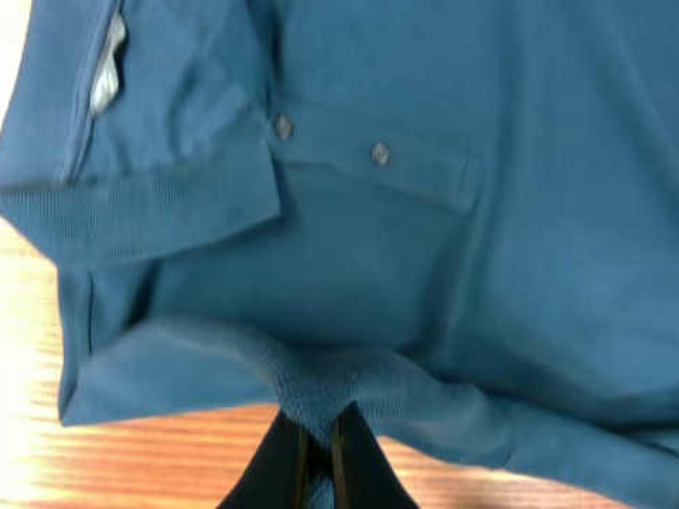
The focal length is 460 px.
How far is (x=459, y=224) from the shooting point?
0.290 meters

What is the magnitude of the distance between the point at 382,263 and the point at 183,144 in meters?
0.132

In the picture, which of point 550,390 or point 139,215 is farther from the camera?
point 550,390

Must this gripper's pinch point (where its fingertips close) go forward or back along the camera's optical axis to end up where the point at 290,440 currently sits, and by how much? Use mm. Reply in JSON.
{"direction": "back", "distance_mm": 23}

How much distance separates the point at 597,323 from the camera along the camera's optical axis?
32.5cm

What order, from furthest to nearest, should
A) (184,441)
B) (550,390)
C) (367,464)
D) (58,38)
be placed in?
(550,390) → (184,441) → (58,38) → (367,464)

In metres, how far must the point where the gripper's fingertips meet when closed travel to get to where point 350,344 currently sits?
0.188

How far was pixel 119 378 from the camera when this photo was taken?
228 millimetres

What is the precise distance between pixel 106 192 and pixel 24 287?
0.068 meters

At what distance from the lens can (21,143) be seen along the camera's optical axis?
0.217 meters

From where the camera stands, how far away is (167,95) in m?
0.234

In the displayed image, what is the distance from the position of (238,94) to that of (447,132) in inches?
5.00

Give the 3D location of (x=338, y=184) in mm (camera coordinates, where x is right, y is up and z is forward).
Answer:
(-1, 41, 267)

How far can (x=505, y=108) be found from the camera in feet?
0.950

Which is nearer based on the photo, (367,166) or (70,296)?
(70,296)

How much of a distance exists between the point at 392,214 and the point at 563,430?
19.2 centimetres

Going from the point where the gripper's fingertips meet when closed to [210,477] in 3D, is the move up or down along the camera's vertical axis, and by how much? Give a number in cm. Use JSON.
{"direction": "down", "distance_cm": 10.1}

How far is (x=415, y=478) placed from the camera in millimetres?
311

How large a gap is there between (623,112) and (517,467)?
0.815 ft

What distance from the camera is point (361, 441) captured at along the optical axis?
72 millimetres

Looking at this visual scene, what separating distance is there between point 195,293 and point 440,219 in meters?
0.153

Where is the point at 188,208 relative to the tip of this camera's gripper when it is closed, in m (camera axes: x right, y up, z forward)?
(-0.075, 0.058, 0.143)

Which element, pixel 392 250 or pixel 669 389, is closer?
pixel 392 250

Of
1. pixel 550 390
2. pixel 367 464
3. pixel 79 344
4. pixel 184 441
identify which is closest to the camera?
pixel 367 464

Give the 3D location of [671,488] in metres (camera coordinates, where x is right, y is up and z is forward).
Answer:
(0.239, -0.169, 0.335)

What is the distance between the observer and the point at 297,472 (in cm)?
6.6

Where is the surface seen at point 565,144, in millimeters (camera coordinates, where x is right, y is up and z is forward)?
(147, 72, 303)
